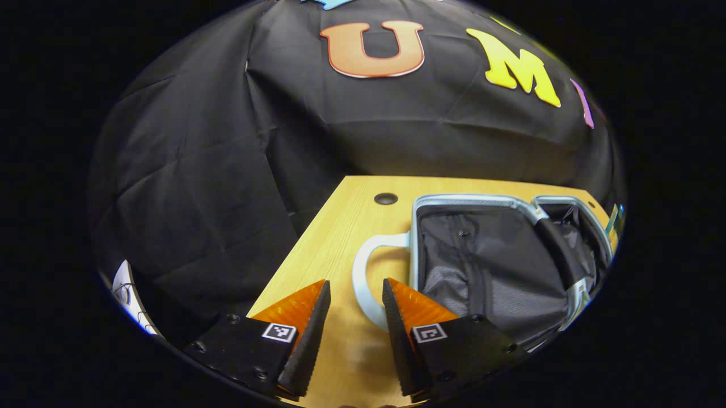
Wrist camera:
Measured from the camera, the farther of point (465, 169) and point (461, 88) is point (465, 169).
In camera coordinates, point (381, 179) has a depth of 490 mm.
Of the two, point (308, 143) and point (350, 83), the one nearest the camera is point (350, 83).
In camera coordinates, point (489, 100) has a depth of 308 mm.
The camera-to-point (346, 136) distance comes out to 458 mm.
